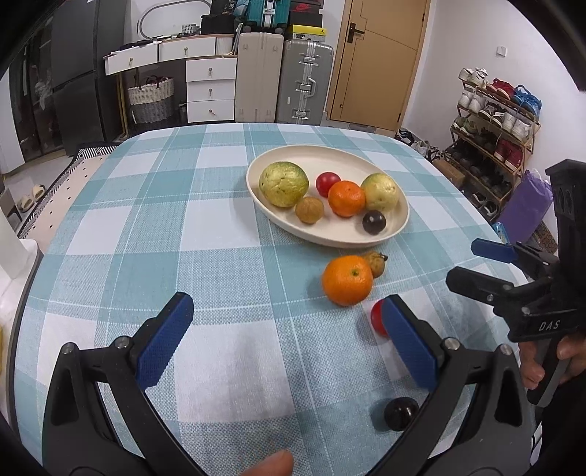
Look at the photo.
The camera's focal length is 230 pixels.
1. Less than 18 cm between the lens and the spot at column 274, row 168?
No
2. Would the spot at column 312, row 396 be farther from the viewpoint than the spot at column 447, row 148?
No
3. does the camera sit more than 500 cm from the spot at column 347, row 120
No
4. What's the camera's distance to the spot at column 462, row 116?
137.2 cm.
